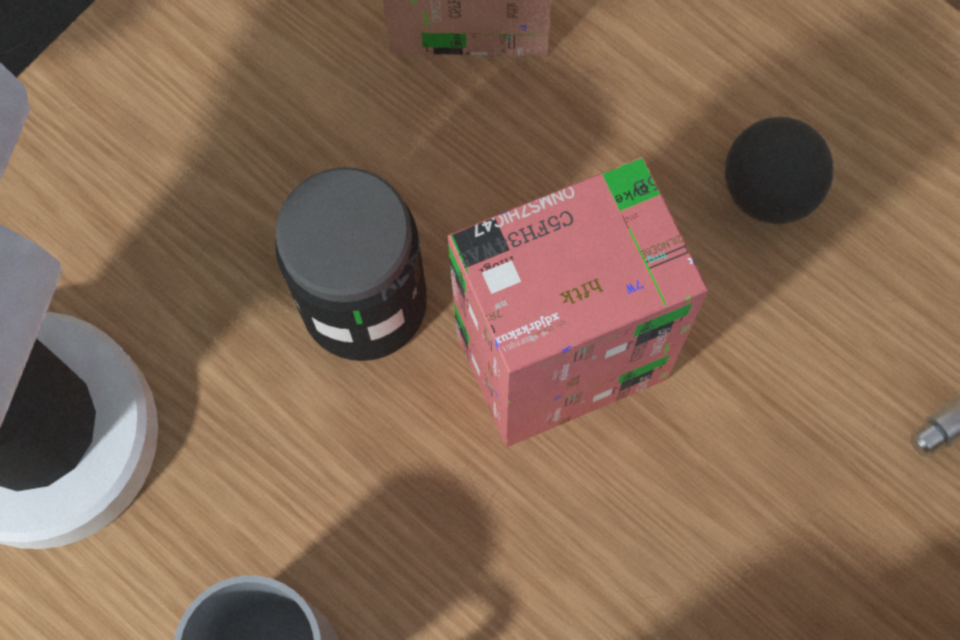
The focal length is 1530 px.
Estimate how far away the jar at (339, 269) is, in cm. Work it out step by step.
Actual size ≈ 6.6 cm
Opposite edges: (290, 292), (417, 235)
Size in the image = √((417 − 290)² + (292 − 235)²) = 139 px
Distance from the camera = focal length × actual size ÷ size in the image = 1530 × 6.6 ÷ 139 = 72.6 cm
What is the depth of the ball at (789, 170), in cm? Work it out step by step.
Actual size ≈ 5.5 cm
Opposite edges: (725, 170), (832, 170)
Size in the image = 832 − 725 = 107 px
Distance from the camera = focal length × actual size ÷ size in the image = 1530 × 5.5 ÷ 107 = 78.6 cm
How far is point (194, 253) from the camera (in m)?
0.831
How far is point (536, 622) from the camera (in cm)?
77.6
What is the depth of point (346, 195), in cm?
71.2
